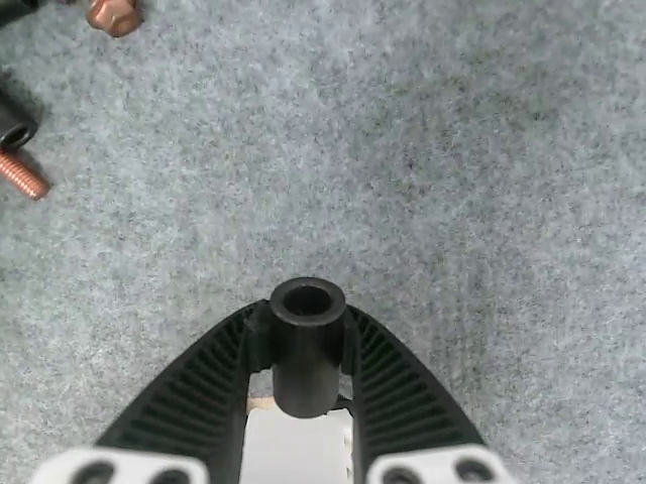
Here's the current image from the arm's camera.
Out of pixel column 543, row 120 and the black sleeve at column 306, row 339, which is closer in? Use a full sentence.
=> Looking at pixel column 543, row 120 and the black sleeve at column 306, row 339, the camera sits closer to the black sleeve at column 306, row 339.
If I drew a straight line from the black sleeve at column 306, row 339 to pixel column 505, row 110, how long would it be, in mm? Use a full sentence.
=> Going straight from the black sleeve at column 306, row 339 to pixel column 505, row 110 covers 141 mm.
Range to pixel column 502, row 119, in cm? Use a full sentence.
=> Looking through the camera, pixel column 502, row 119 is about 19.8 cm away.
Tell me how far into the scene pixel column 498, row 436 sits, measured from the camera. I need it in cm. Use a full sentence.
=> The z-distance from the camera to pixel column 498, row 436 is 23.2 cm.
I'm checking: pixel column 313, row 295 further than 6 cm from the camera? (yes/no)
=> Yes.
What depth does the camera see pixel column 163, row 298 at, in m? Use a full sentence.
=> Looking through the camera, pixel column 163, row 298 is about 0.212 m away.
